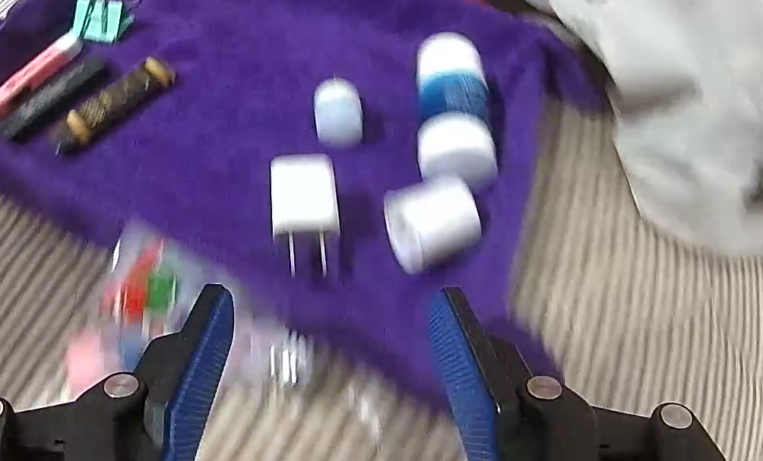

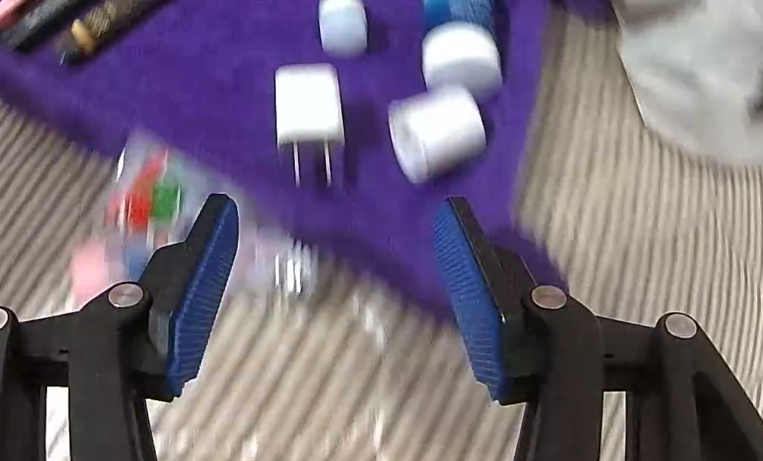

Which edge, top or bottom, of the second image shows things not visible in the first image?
Bottom.
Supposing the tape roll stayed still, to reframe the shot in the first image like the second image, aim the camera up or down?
Down.
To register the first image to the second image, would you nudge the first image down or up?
Up.
